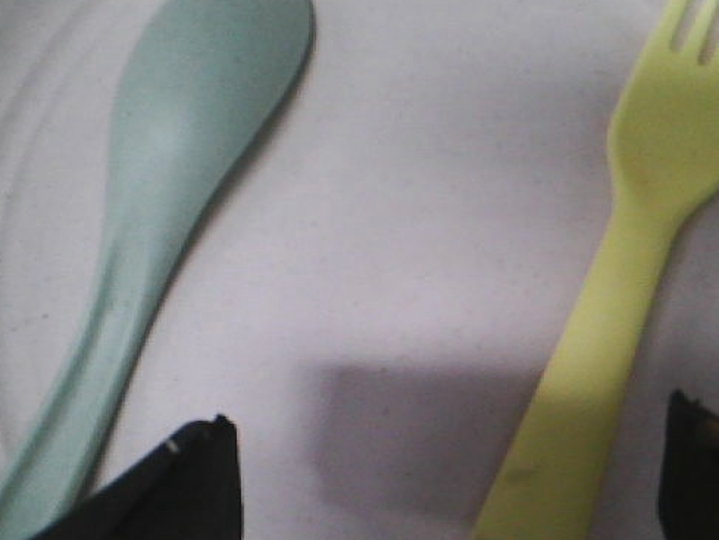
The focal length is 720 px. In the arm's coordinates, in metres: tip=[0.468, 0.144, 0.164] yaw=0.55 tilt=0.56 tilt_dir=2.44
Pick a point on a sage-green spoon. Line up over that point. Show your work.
Sage-green spoon: at (159, 184)
Going straight down, the gripper lands at: (480, 452)
Error right in the picture ≈ -0.061 m
Error up in the picture ≈ 0.055 m
Picture right, in the arm's axes = (cos(yaw), sin(yaw)) = (cos(0.55), sin(0.55)) = (0.853, 0.523)
Picture up, in the arm's axes = (-sin(yaw), cos(yaw)) = (-0.523, 0.853)
Move = error right × picture right + error up × picture up = -0.061 × (0.853, 0.523) + 0.055 × (-0.523, 0.853) = (-0.081, 0.015) m
New position = tip + move = (0.468, 0.144) + (-0.081, 0.015) = (0.387, 0.159) m
Distance to move = √((-0.081)² + 0.015²) = 0.082 m
Lined up already (within 0.02 m)? 0.082 ≥ 0.02, so no
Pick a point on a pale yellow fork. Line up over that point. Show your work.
Pale yellow fork: at (613, 317)
Going straight down, the gripper lands at: (480, 452)
Error right in the picture ≈ 0.027 m
Error up in the picture ≈ 0.025 m
Picture right, in the arm's axes = (cos(yaw), sin(yaw)) = (cos(0.55), sin(0.55)) = (0.853, 0.523)
Picture up, in the arm's axes = (-sin(yaw), cos(yaw)) = (-0.523, 0.853)
Move = error right × picture right + error up × picture up = 0.027 × (0.853, 0.523) + 0.025 × (-0.523, 0.853) = (0.010, 0.035) m
New position = tip + move = (0.468, 0.144) + (0.010, 0.035) = (0.478, 0.179) m
Distance to move = √(0.010² + 0.035²) = 0.036 m
Lined up already (within 0.02 m)? 0.036 ≥ 0.02, so no
